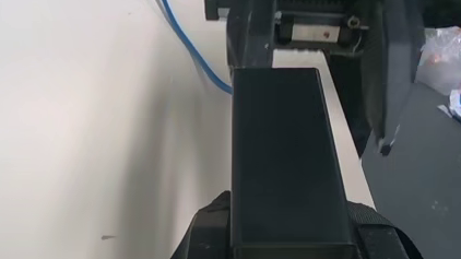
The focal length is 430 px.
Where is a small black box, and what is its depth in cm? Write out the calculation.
Location: (292, 244)
Edge pixels: (232, 218), (347, 218)
Apparent size = 347 − 232 = 115 px
Real size ≈ 1.9 cm
Depth = focal length × real size ÷ apparent size = 430 × 1.9 ÷ 115 = 7.1 cm
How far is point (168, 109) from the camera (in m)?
0.30
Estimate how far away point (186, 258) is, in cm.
7.2
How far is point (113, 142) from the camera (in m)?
0.26
